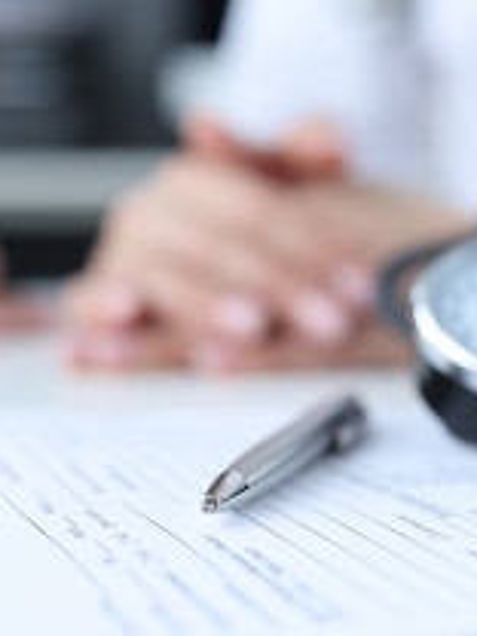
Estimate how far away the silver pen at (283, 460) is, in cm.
35.6
